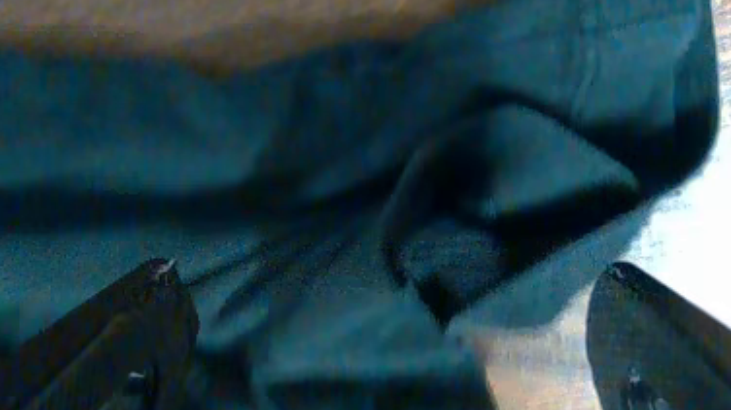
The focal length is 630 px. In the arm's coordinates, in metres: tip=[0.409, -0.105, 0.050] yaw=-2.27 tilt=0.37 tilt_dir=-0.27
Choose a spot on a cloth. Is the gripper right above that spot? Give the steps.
Cloth: pixel (389, 193)
Where the gripper would land: (424, 251)
Error right in the image ~ -0.008 m
Error up in the image ~ 0.013 m
Image right, in the arm's axes = (cos(yaw), sin(yaw)) = (cos(-2.27), sin(-2.27)) = (-0.644, -0.765)
Image up, in the arm's axes = (-sin(yaw), cos(yaw)) = (0.765, -0.644)
Move = error right * image right + error up * image up = -0.008 * (-0.644, -0.765) + 0.013 * (0.765, -0.644) = (0.015, -0.002) m
Target = tip + move = (0.409, -0.105) + (0.015, -0.002) = (0.424, -0.107) m
Distance to move = sqrt(0.015**2 + (-0.002)**2) = 0.015 m
Lined up (within 0.02 m)? 0.015 < 0.02, so yes
